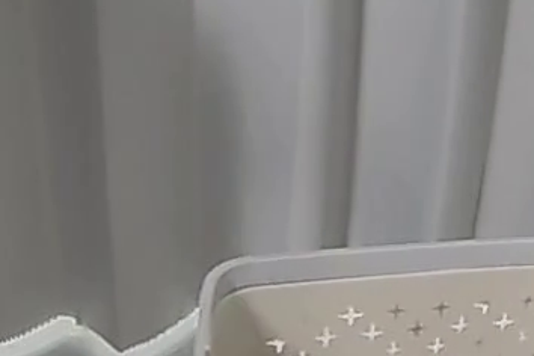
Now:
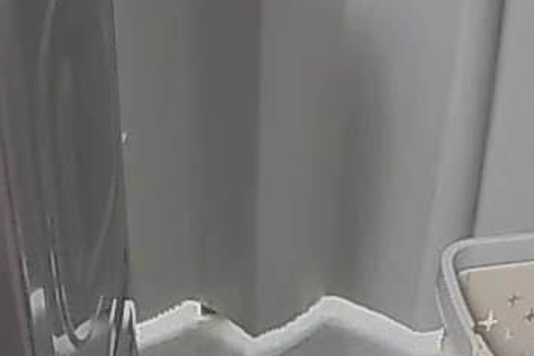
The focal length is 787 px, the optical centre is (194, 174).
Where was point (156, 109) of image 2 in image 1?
[8, 120]
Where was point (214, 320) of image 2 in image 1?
[84, 332]
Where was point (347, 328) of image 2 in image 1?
hidden
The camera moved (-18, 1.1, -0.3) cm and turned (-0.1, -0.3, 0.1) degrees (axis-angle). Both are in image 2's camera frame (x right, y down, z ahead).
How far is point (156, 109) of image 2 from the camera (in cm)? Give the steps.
In image 1: (8, 120)
Lens distortion: small
With the camera's turn undone = (8, 120) rotated by (0.1, 0.3, -0.1) degrees = (12, 119)
Parallax in x = 12 - 156 = -144 px
Pixels from centre = 12 - 194 = -182 px
Depth = (focal length × move right - pixels from centre × move ahead) / parallax = (787 × (-18) - (-182) × (-0.3)) / (-144) = (-14166 - 54.6) / (-144) = -14220.6 / (-144) = 98.8 cm
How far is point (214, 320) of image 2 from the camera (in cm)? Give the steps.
In image 1: (84, 332)
Lens distortion: small
With the camera's turn undone = (84, 332) rotated by (0.1, 0.3, -0.1) degrees = (89, 331)
Parallax in x = 89 - 214 = -125 px
Pixels from centre = 89 - 194 = -105 px
Depth = (focal length × move right - pixels from centre × move ahead) / parallax = (787 × (-18) - (-105) × (-0.3)) / (-125) = (-14166 - 31.5) / (-125) = -14197.5 / (-125) = 113.6 cm
